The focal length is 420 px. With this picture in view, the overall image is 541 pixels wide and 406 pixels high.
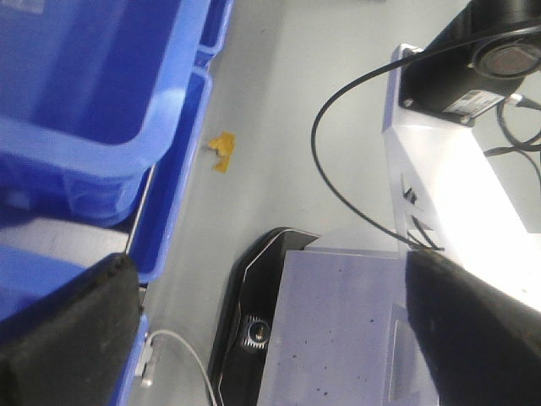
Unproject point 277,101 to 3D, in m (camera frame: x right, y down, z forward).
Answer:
(0.019, -0.241, 1.196)

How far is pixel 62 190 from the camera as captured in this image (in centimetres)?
24.4

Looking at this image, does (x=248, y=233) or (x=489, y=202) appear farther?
(x=248, y=233)

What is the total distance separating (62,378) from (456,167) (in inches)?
18.23

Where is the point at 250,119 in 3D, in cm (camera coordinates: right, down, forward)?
(-5.7, -18.6, 116.4)

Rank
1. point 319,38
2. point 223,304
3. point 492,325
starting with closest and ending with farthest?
point 492,325 < point 223,304 < point 319,38

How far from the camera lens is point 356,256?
685 mm

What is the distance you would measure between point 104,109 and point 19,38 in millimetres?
81

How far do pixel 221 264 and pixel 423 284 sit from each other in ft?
3.141

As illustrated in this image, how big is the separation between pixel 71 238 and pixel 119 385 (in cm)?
10.5

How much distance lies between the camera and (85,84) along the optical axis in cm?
34.5

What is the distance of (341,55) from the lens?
1288 millimetres

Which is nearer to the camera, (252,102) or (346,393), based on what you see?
(346,393)

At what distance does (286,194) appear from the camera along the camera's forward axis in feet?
3.688

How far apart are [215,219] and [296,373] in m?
0.448

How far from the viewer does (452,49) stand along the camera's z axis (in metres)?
0.380

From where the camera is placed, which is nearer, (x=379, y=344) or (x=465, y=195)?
(x=465, y=195)

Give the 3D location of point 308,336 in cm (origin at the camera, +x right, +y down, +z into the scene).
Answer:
(6.6, 26.6, 74.2)

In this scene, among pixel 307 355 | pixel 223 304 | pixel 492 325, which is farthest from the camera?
pixel 223 304

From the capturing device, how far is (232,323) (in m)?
0.932

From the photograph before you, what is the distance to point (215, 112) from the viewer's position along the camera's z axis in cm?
114.9

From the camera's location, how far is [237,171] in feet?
3.659

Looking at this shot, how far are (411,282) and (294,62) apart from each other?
3.927ft
